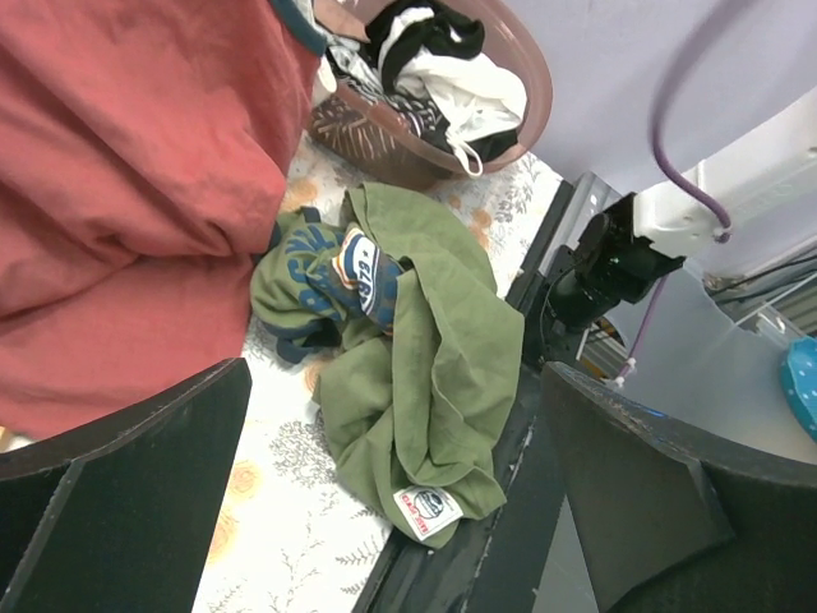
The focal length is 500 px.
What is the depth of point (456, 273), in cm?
39.3
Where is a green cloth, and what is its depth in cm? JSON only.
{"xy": [415, 402], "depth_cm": 37.1}
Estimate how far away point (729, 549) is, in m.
0.065
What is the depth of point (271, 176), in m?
0.381
